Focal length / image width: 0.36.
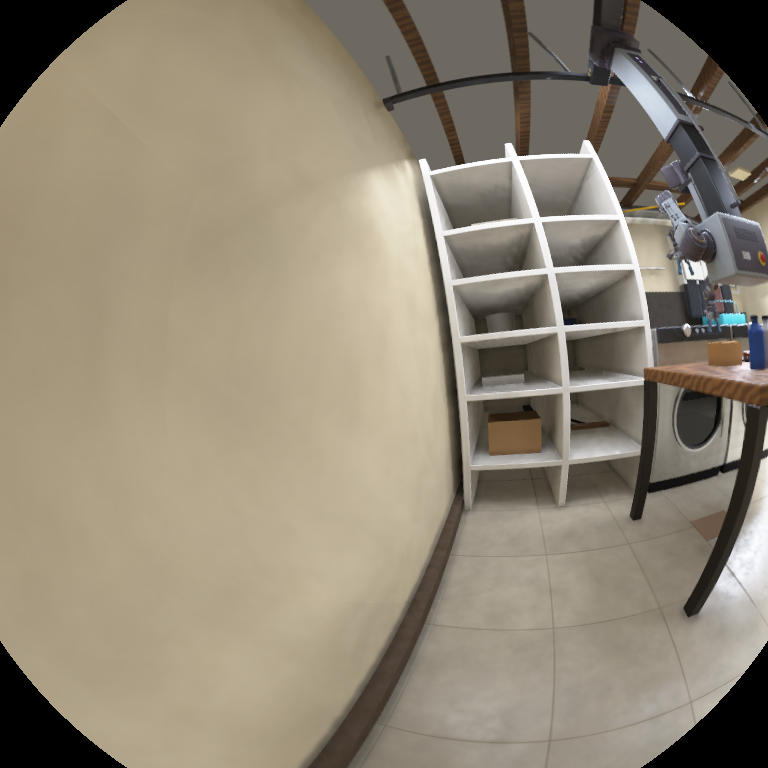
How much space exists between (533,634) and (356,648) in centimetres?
62.3

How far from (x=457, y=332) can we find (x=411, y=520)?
102.7 cm

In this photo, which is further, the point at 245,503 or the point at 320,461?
the point at 320,461

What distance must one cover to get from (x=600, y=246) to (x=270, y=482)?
7.538ft

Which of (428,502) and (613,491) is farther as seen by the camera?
(613,491)

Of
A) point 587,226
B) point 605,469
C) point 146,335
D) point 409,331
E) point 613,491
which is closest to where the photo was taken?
point 146,335

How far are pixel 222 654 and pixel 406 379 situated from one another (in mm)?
897

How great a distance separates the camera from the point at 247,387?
34.6cm

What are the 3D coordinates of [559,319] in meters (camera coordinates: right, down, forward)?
(0.947, -0.348, 1.270)

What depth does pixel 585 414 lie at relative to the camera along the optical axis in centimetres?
211.5

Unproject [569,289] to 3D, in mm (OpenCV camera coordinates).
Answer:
(1318, -671, 1596)

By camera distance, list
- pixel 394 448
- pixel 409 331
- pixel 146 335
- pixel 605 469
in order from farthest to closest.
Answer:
pixel 605 469 → pixel 409 331 → pixel 394 448 → pixel 146 335

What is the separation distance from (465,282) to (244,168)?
52.80 inches

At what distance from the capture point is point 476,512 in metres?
1.533

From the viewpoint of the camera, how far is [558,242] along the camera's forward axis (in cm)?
148.1

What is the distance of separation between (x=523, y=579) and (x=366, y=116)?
7.066 feet

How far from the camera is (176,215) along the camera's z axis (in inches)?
9.02

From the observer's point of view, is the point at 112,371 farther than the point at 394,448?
No

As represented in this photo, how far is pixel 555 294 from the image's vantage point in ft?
4.137

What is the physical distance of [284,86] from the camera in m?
0.365

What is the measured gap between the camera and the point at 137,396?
201 mm

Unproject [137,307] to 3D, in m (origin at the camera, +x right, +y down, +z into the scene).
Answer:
(-0.255, -0.079, 0.200)

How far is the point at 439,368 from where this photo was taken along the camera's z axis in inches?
58.78
